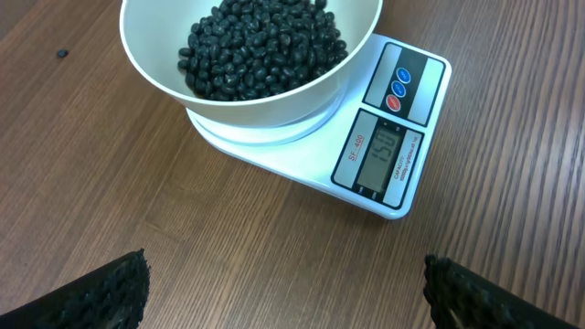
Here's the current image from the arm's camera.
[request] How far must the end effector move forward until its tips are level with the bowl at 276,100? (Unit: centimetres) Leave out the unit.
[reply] 8.3
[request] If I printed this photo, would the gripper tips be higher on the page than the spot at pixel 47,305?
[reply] Yes.
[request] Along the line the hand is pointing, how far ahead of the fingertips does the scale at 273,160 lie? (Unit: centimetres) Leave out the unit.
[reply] 14.1
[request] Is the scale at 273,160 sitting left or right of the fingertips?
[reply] left
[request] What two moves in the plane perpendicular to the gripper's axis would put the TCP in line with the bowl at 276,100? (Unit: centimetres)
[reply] 0.8 to the left, 3.5 up
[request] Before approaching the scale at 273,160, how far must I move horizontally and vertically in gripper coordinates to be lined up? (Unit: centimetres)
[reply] 1.5 to the left, 2.7 down
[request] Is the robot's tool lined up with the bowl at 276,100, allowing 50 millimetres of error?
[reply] Yes.
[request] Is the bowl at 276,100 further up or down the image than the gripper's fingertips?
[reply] Up.
